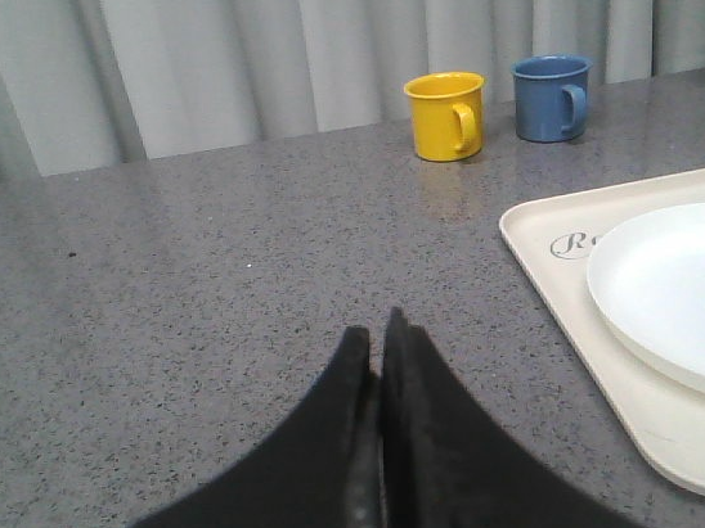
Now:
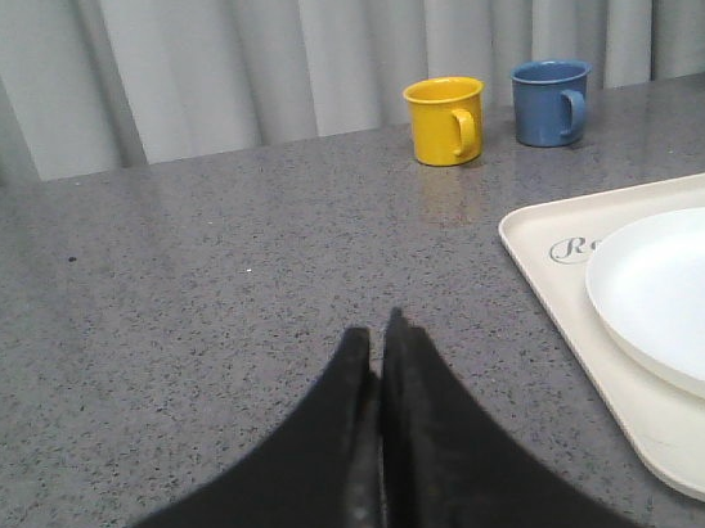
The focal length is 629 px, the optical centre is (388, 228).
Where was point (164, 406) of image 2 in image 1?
[164, 401]
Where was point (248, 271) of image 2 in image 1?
[248, 266]
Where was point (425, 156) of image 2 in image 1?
[425, 151]
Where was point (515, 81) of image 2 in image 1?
[516, 76]
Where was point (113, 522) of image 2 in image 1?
[114, 516]
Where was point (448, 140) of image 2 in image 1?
[449, 135]
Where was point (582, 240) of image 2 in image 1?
[582, 236]
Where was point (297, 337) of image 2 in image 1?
[298, 332]
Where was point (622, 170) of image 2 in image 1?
[622, 165]
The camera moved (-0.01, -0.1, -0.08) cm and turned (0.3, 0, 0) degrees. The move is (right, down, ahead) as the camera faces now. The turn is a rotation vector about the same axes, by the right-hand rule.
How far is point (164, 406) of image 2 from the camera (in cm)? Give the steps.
Match in image 1: (164, 401)
Lens distortion: small
Corrected for the turn = (164, 401) rotated by (-0.3, 0, 0) degrees = (164, 405)
Parallax in y = 405 - 406 = -1 px, too small to triangulate
Estimated depth: about 35.8 cm
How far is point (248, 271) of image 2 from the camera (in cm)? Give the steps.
Match in image 1: (248, 266)
Lens distortion: small
Corrected for the turn = (248, 266) rotated by (-0.3, 0, 0) degrees = (248, 269)
Parallax in y = 269 - 271 = -2 px, too small to triangulate
Estimated depth: about 48.0 cm
